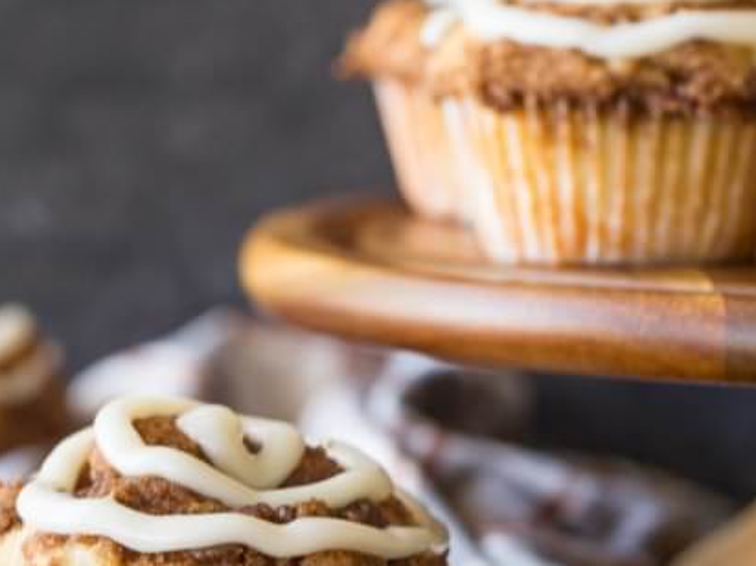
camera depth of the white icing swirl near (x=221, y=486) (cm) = 52.6
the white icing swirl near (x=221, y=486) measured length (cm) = 6.5
